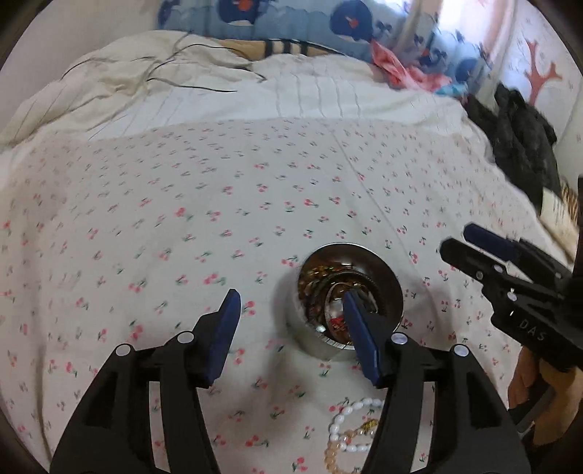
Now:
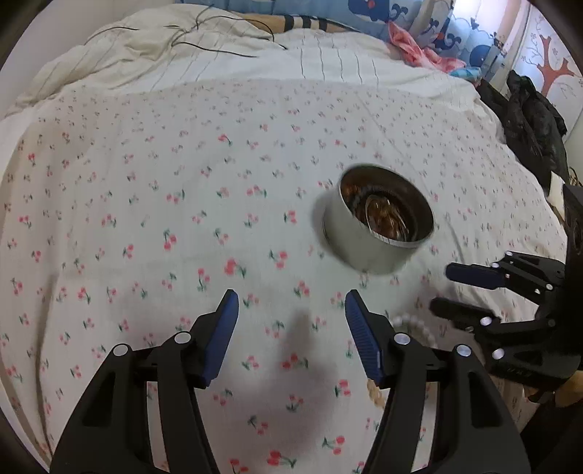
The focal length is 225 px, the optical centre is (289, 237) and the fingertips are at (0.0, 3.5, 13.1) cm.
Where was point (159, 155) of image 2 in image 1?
[127, 217]
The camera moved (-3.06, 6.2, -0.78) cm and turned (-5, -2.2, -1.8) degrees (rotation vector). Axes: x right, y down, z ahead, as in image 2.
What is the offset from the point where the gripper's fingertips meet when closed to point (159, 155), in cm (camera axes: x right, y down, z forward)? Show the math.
Same point in image 1: (127, 217)
Lens distortion: too large to triangulate
Depth ≈ 21.4 cm
Right of the camera ≈ -14.9 cm
Down from the camera ≈ -9.4 cm
From the fingertips = (right, down, depth) − fingertips = (-14.9, -9.4, 21.4) − (0.0, 3.5, 13.1) = (-14.9, -12.9, 8.3) cm
Would closing now pinch that exact spot? no
